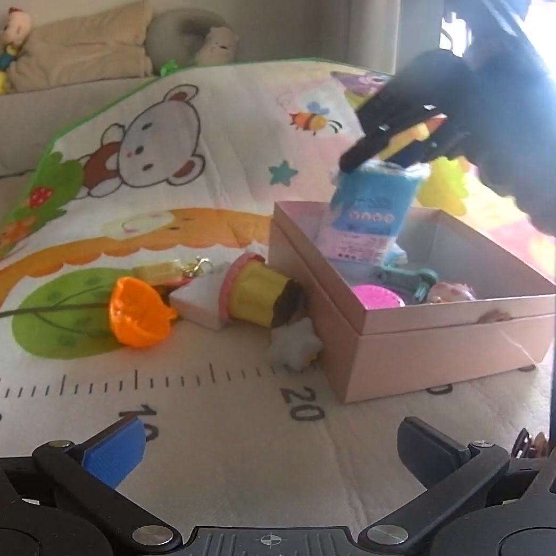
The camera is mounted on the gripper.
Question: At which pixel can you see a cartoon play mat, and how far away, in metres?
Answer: (82, 397), 0.228 metres

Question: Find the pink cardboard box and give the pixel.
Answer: (428, 355)

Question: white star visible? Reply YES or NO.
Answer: YES.

